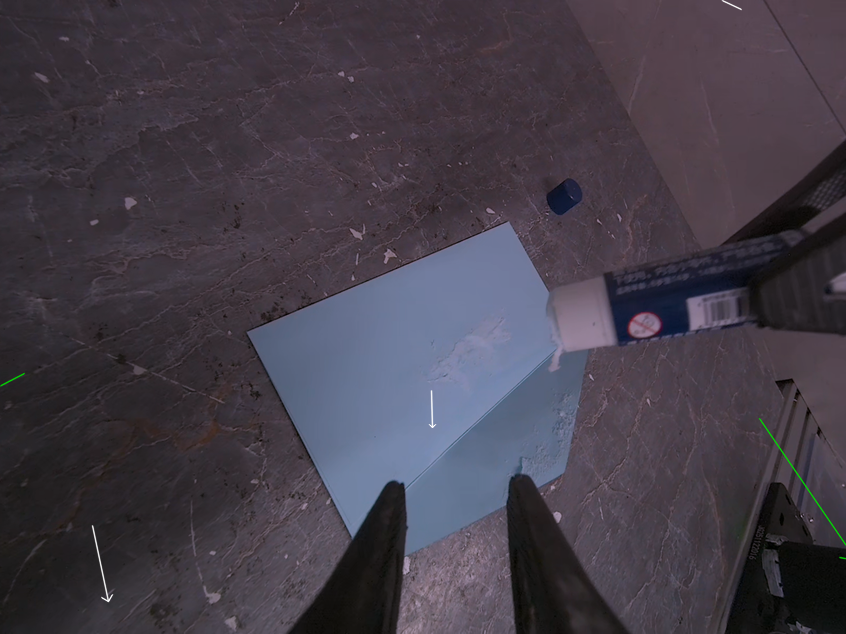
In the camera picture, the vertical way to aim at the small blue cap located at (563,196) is up.
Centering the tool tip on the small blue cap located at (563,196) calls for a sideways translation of 10.6 cm to the right.
